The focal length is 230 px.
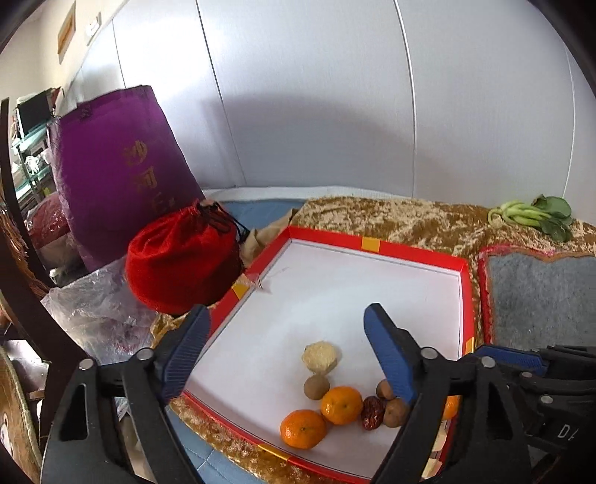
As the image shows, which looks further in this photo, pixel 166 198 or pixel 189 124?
pixel 189 124

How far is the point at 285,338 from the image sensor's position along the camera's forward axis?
0.223 meters

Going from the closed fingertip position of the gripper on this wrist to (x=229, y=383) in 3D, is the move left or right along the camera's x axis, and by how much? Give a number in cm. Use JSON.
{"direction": "left", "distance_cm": 5.5}

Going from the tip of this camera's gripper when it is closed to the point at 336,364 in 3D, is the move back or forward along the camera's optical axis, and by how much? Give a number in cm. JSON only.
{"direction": "forward", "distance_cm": 5.8}

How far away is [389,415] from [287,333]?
0.438 ft

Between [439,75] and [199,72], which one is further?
[199,72]

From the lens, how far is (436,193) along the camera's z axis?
1.210ft

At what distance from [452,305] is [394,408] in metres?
0.146

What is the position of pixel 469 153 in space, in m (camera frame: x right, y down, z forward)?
(0.328, -0.162, 0.289)

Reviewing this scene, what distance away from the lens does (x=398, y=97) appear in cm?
29.6

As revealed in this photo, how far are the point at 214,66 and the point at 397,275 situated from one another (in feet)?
1.763

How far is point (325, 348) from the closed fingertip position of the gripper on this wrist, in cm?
8.9

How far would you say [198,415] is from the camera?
153 mm

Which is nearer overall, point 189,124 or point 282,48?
point 282,48

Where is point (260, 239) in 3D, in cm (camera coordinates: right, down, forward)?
(-3.9, -0.5, 33.7)

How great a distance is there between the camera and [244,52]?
1.104ft

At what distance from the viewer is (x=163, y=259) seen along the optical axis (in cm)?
24.0

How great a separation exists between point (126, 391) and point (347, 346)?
0.652 ft

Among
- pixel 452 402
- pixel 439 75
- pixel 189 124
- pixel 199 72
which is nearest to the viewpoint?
pixel 452 402

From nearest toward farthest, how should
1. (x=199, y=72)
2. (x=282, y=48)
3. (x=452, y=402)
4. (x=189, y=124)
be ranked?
(x=452, y=402)
(x=282, y=48)
(x=199, y=72)
(x=189, y=124)

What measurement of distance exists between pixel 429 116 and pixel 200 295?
44.4cm

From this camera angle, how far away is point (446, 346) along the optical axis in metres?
0.175

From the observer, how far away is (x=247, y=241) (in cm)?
32.5

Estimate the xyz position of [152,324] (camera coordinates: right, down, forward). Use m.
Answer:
(-0.180, 0.108, 0.256)

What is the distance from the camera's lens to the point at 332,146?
409 millimetres

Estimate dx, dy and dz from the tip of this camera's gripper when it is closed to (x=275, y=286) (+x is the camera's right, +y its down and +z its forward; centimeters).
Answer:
(-1.3, 1.9, 15.4)

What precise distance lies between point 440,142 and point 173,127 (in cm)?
64.7
